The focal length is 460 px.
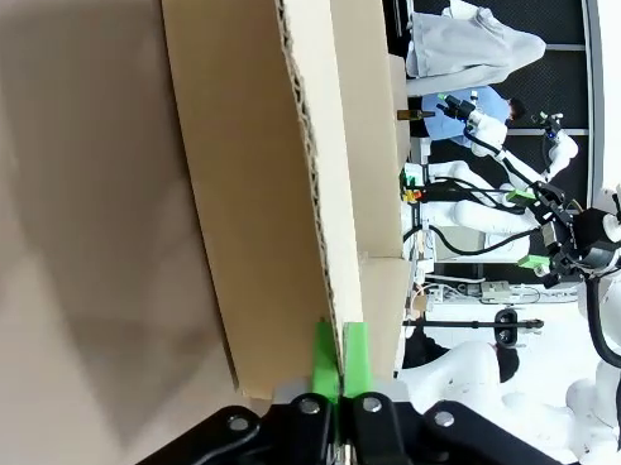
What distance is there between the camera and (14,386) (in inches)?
5.70

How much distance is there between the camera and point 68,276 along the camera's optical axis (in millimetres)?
171

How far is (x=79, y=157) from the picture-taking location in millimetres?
176

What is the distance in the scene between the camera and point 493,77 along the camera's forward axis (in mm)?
2674

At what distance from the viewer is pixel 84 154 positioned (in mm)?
179

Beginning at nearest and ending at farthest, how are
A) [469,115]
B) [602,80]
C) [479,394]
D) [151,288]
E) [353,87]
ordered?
[151,288], [353,87], [479,394], [469,115], [602,80]

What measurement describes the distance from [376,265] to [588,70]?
4214mm

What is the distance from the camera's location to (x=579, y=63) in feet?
11.689

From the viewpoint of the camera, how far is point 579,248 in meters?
0.558

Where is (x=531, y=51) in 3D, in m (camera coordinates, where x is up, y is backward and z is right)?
(1.175, -2.568, 1.427)

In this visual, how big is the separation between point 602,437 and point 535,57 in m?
2.569

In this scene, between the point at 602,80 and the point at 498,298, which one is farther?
the point at 498,298

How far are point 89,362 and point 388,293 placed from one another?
32.5cm

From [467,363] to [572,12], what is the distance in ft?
13.195

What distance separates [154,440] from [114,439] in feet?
0.097

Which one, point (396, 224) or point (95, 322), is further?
point (396, 224)

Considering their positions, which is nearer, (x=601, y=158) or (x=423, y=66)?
(x=423, y=66)

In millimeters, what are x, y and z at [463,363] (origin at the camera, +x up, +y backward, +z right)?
(-269, -879, 312)

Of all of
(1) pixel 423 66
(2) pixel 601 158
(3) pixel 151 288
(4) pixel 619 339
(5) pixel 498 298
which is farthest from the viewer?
(5) pixel 498 298

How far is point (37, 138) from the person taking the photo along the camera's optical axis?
0.518 ft

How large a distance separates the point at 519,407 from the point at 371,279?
1.927 ft

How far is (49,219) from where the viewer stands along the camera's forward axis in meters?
0.164

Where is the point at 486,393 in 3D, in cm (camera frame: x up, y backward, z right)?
(-32.4, -83.4, 35.0)
